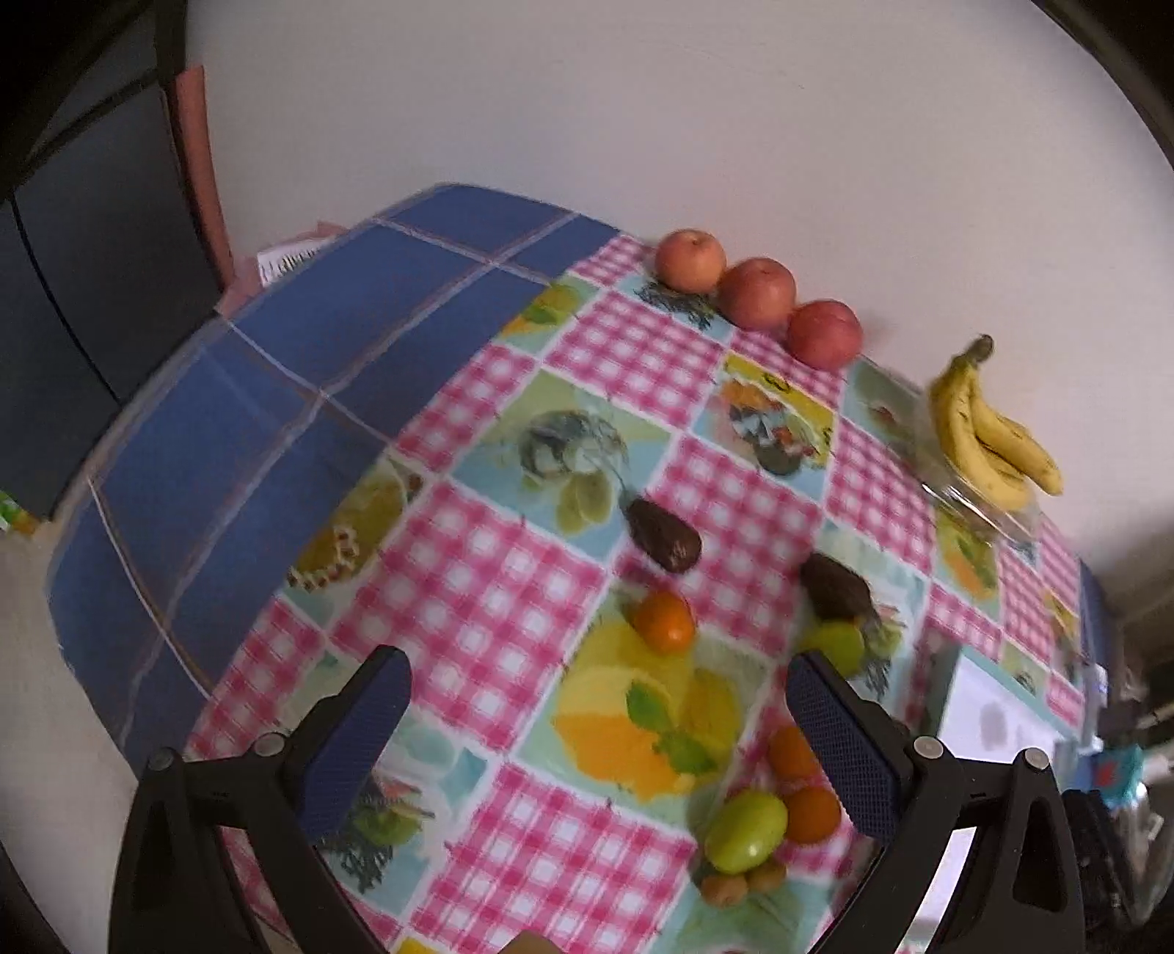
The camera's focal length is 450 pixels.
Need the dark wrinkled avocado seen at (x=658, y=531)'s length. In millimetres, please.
Around 54mm, longest side.

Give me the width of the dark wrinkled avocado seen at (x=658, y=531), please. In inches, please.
1.1in

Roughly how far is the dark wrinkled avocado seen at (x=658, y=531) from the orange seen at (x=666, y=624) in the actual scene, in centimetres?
Approximately 5.5cm.

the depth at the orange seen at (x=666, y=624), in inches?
Estimated at 9.1in.

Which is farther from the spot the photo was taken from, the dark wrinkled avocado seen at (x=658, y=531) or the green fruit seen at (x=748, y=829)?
The dark wrinkled avocado is further away.

